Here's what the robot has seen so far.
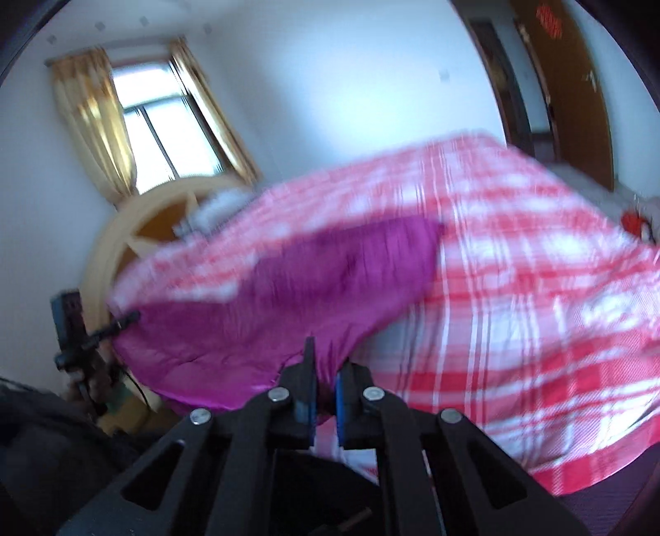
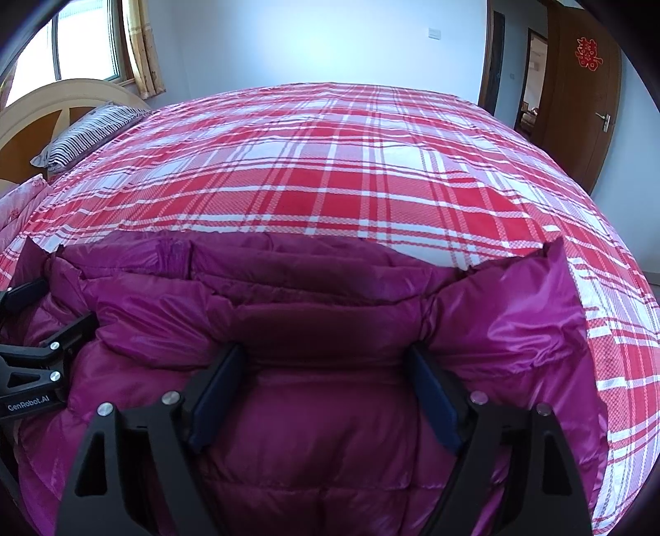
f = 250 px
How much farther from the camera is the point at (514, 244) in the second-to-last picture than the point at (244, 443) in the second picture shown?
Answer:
257 millimeters
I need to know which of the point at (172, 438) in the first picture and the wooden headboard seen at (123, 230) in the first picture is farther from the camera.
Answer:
the wooden headboard seen at (123, 230) in the first picture
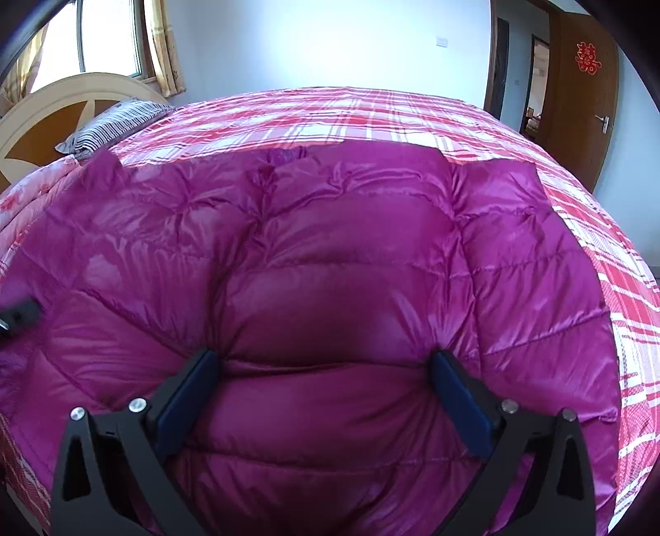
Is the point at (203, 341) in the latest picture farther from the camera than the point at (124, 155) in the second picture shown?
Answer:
no
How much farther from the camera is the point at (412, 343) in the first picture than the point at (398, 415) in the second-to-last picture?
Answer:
201 millimeters
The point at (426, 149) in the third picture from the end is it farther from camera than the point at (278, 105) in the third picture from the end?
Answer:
no
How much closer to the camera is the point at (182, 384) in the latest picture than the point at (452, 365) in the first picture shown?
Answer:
174 millimeters
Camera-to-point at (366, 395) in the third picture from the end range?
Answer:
about 77 millimeters
